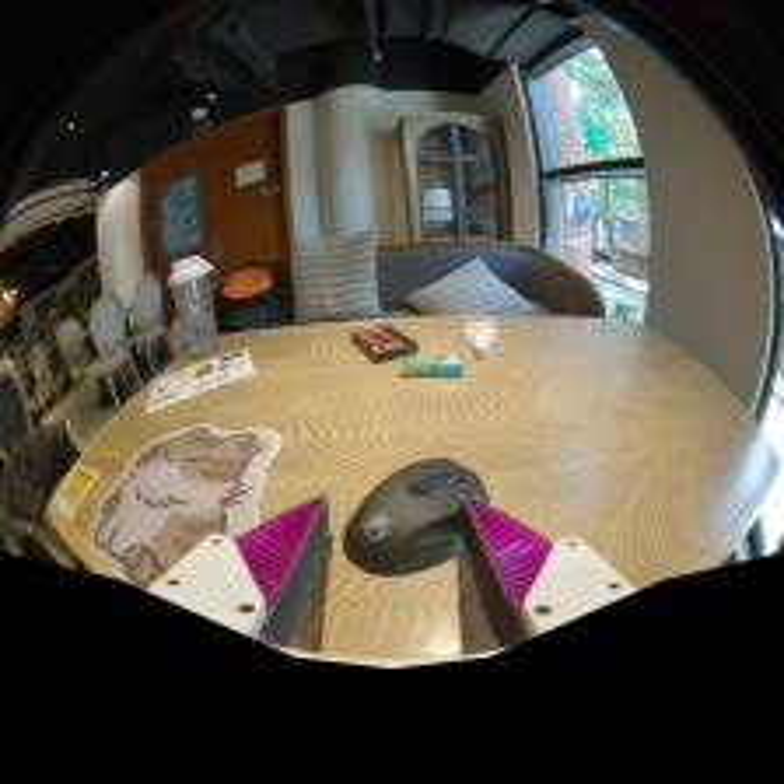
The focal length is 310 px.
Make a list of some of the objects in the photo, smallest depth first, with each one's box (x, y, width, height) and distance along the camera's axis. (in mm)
- cat-shaped mouse pad: [91, 424, 189, 164]; 256 mm
- green blue small box: [399, 354, 63, 24]; 422 mm
- clear plastic bottle: [168, 256, 52, 101]; 488 mm
- white light bulb: [466, 315, 31, 45]; 520 mm
- white sticker sheet: [147, 346, 109, 67]; 524 mm
- striped pillow: [406, 256, 140, 59]; 1295 mm
- striped pillow: [290, 228, 92, 98]; 1370 mm
- brown leather sofa: [378, 242, 228, 76]; 1430 mm
- wooden cabinet: [399, 112, 112, 130]; 1876 mm
- white chair: [130, 273, 45, 101]; 2271 mm

